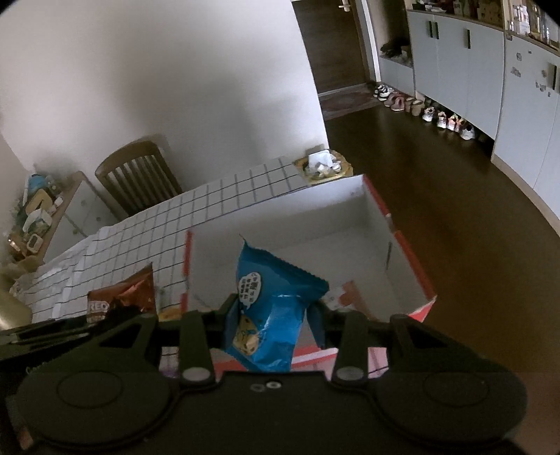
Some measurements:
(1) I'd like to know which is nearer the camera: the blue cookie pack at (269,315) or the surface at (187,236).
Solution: the blue cookie pack at (269,315)
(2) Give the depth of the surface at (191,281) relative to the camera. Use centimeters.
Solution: The depth is 33.5 cm.
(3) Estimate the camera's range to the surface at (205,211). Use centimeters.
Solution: 57.0 cm or so.
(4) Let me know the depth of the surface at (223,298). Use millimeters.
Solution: Somewhere near 408 mm.
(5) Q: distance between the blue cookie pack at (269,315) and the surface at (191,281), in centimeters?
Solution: Looks like 24.1 cm.
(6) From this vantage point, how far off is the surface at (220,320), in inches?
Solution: The surface at (220,320) sits about 4.0 in away.
